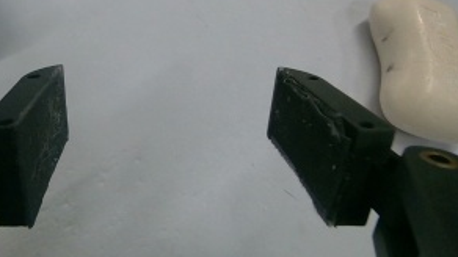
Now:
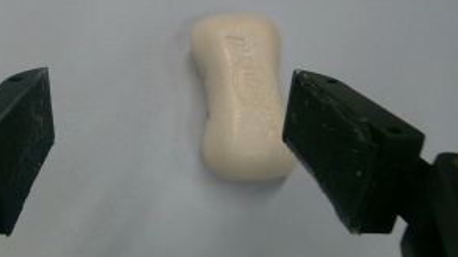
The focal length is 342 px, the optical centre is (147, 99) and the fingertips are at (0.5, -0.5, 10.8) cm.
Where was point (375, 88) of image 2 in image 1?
out of view
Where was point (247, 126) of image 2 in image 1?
[444, 80]
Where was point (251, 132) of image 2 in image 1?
[449, 86]
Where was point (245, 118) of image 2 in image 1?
[442, 73]
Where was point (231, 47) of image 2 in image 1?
[424, 15]
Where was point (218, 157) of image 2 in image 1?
[406, 104]
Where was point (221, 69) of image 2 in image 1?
[414, 30]
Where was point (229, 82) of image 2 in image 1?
[424, 40]
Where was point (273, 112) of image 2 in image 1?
out of view
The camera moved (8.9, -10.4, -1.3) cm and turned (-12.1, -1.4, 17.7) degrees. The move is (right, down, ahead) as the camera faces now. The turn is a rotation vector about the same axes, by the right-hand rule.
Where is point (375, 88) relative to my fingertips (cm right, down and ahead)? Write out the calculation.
Same point in image 1: out of view, so can't triangulate
Estimated depth ≈ 21.1 cm
Right of the camera = (x − centre x) × depth / focal length = (375 − 147) × 21.1 / 342 = 14.1 cm
Down from the camera = (y − centre y) × depth / focal length = (88 − 99) × 21.1 / 342 = -0.7 cm
From the fingertips = (right, down, depth) − fingertips = (14.1, -0.7, 21.1) − (0.5, -0.5, 10.8) = (13.6, -0.2, 10.3) cm
Between the fingers? no
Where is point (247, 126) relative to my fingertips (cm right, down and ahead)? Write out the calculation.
Same point in image 1: (444, 80)
Lens distortion: small
With the camera's turn undone = (444, 80) rotated by (12.1, 1.4, -17.7) degrees = (446, -95)
Shift in y = -95 − 126 = -221 px
Pixels from centre = -95 − 99 = -194 px
Depth = (focal length × move down − pixels from centre × move ahead) / shift = (342 × (-10.4) − (-194) × (-1.3)) / (-221) = (-3556.8 − 252.2) / (-221) = -3809 / (-221) = 17.2 cm
Right of the camera = (x − centre x) × depth / focal length = (247 − 147) × 17.2 / 342 = 5.0 cm
Down from the camera = (y − centre y) × depth / focal length = (126 − 99) × 17.2 / 342 = 1.4 cm
From the fingertips = (right, down, depth) − fingertips = (5.0, 1.4, 17.2) − (0.5, -0.5, 10.8) = (4.5, 1.9, 6.4) cm
Between the fingers? no
